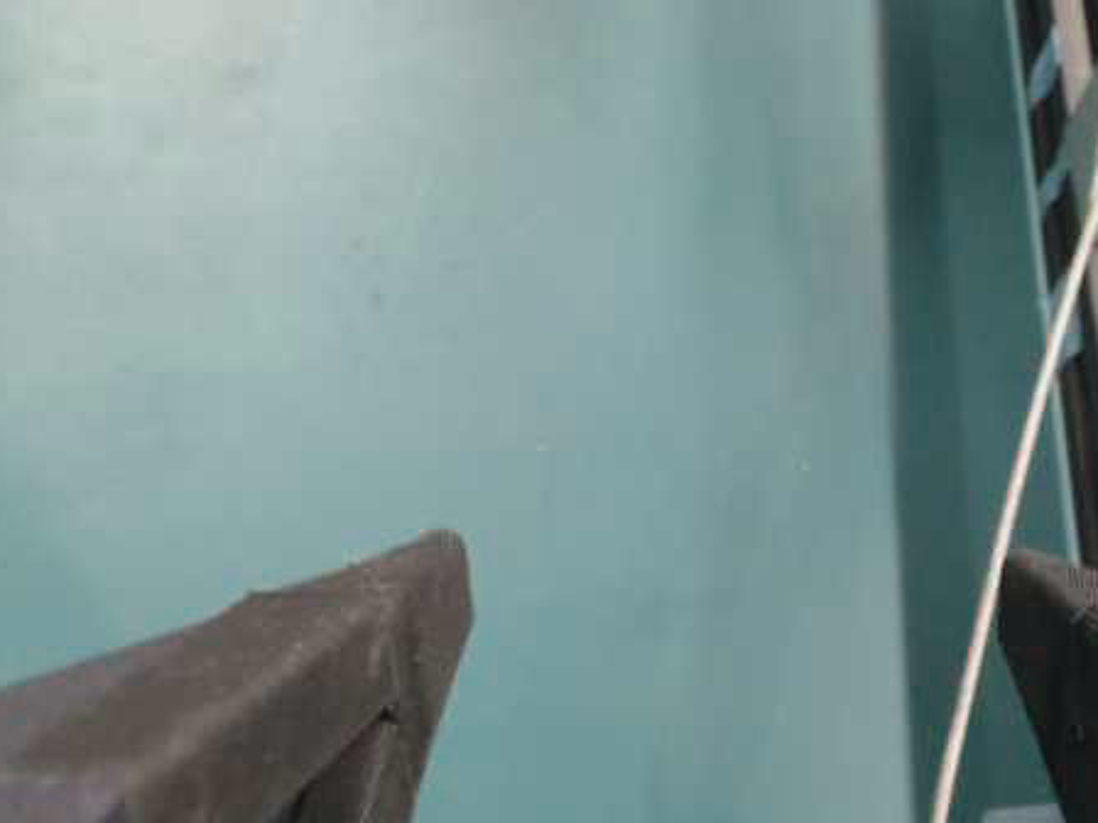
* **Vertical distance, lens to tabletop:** 9 inches.
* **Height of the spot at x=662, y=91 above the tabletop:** 0 inches.
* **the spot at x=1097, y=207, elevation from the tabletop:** 2 inches.
